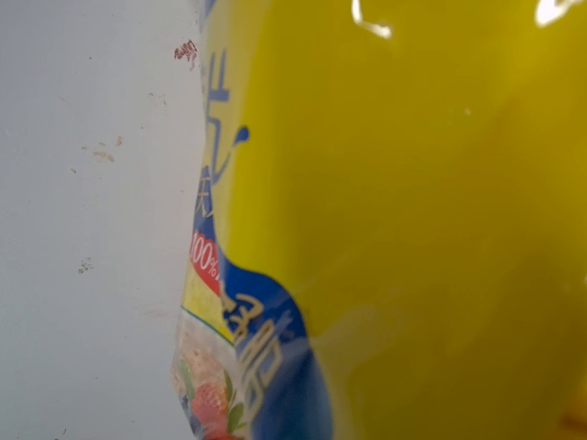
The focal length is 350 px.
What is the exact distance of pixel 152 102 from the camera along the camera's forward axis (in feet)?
0.784

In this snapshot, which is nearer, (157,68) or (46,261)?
(46,261)

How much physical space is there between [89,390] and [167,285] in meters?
0.068

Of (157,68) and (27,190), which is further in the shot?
(157,68)

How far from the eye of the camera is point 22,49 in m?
0.216

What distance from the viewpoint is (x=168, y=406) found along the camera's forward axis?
232 mm

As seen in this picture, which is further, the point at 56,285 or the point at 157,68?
the point at 157,68

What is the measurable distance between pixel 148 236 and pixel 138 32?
0.383 feet

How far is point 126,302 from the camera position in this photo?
0.743ft

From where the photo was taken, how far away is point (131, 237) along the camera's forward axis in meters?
0.230

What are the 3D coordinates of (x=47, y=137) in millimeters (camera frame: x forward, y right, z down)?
(217, -132, -41)

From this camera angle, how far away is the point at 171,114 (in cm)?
24.3

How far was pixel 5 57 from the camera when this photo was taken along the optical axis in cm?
21.2

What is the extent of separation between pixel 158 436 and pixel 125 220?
0.127 meters

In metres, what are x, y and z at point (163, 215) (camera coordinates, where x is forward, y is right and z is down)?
(0.237, -0.080, -0.002)

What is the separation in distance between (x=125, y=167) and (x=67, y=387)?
4.77 inches

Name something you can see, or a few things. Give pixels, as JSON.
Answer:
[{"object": "pouch", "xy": [441, 178]}]

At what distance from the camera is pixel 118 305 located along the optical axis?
0.225 metres
